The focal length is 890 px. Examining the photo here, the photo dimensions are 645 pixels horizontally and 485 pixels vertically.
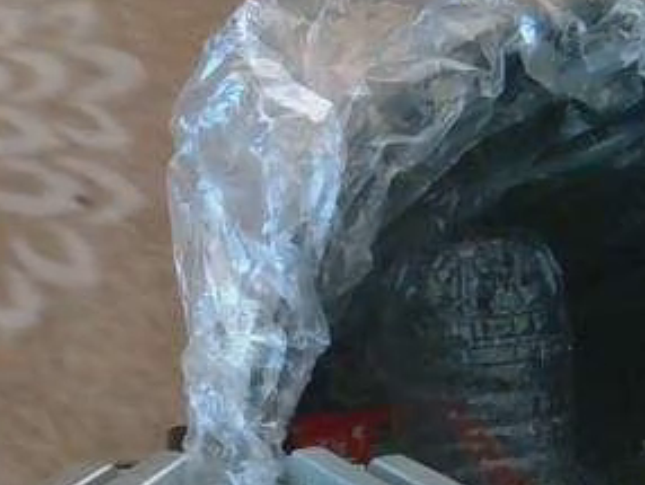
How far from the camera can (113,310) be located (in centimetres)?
50.6

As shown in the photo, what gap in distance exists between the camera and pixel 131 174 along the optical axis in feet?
1.80

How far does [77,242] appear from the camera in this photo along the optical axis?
0.52m

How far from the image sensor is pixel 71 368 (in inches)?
18.91

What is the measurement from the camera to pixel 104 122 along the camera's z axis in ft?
1.84

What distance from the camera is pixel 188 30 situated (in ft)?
2.03

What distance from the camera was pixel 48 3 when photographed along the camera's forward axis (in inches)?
23.10

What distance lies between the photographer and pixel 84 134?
0.55 meters
